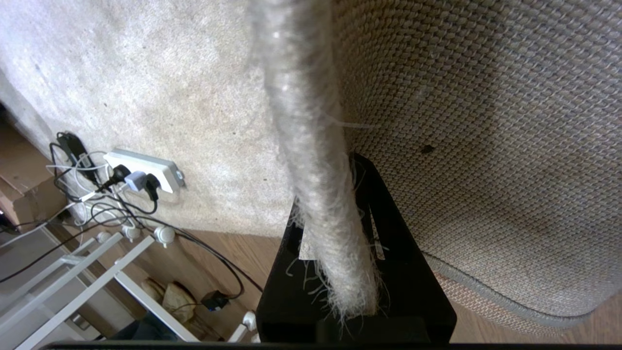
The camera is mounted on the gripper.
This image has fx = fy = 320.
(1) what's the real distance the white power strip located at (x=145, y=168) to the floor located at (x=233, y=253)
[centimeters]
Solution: 26.7 cm.
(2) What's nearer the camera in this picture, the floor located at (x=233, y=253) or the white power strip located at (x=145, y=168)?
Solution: The white power strip.
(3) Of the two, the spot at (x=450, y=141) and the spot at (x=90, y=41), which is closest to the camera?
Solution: The spot at (x=450, y=141).
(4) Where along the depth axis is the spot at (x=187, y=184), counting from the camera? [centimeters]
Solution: 61.4 cm.
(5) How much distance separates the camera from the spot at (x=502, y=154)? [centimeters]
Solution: 16.4 cm.
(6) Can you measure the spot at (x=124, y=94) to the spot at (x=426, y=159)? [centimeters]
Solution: 51.8 cm.
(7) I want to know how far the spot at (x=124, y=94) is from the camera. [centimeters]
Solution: 51.5 cm.
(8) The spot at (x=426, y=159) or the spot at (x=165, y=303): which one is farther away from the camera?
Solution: The spot at (x=165, y=303).
